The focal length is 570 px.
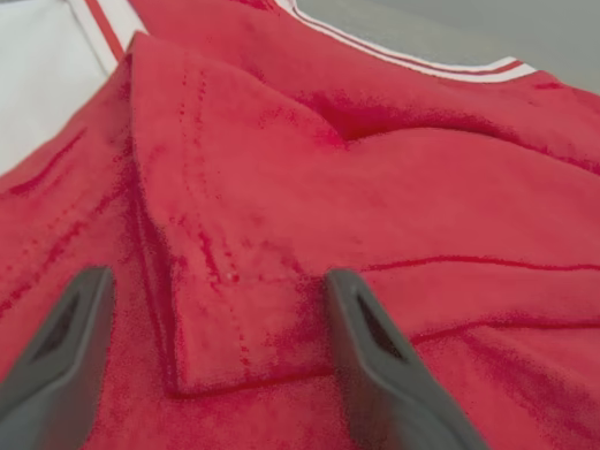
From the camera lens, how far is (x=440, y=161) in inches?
6.36

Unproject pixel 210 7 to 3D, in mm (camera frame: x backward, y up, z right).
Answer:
(-186, 72, -30)

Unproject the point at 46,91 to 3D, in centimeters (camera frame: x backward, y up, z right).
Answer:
(-14.7, 3.6, -6.8)

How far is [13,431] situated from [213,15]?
0.497ft

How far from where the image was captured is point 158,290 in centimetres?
11.0

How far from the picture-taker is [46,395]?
7.2cm

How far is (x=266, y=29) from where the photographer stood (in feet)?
0.60

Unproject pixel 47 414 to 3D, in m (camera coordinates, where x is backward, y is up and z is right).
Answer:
(-0.070, -0.025, -0.033)

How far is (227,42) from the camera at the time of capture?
17.8 cm

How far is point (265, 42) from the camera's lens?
179mm

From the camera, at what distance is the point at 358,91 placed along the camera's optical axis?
0.17m

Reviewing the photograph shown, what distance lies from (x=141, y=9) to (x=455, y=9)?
1.977 feet

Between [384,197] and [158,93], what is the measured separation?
0.06 metres

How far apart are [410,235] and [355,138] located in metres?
0.04

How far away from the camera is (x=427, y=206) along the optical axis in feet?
0.48

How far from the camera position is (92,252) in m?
0.12

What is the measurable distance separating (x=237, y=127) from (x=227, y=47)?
0.04 m

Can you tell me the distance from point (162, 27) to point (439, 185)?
0.318 ft
